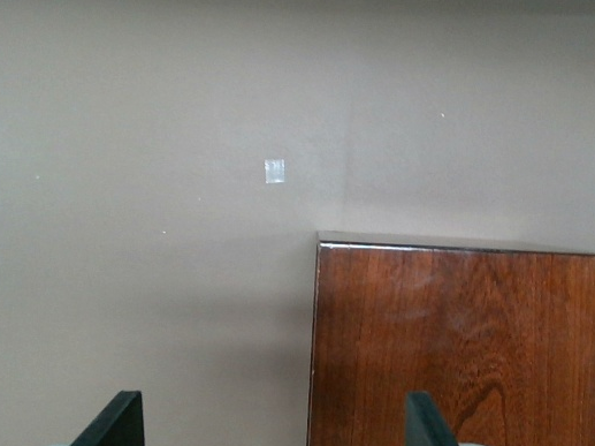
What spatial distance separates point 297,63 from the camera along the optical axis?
0.583m

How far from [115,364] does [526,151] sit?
2.018 ft

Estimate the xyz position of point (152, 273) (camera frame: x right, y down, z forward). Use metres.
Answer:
(-0.193, 0.068, 0.592)

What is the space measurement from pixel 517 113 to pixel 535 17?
0.410 feet

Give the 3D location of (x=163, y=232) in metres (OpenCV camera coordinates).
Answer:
(-0.176, 0.012, 0.591)

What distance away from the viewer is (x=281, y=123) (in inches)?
23.03

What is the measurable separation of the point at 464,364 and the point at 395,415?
7.4cm

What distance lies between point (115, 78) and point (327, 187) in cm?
31.1

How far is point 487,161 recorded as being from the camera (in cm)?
58.3

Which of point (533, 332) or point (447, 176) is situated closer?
point (533, 332)

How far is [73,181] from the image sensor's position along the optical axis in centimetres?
59.2

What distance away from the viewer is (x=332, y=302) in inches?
14.86

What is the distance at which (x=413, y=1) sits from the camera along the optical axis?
580mm

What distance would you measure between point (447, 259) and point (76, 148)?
488 mm

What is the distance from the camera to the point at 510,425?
376 millimetres

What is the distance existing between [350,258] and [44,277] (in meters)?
0.443

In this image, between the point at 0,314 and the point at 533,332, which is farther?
the point at 0,314

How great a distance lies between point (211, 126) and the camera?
587 mm

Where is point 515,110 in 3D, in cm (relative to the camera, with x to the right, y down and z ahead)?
(28.4, -14.7, 58.1)

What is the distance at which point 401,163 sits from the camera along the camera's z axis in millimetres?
584
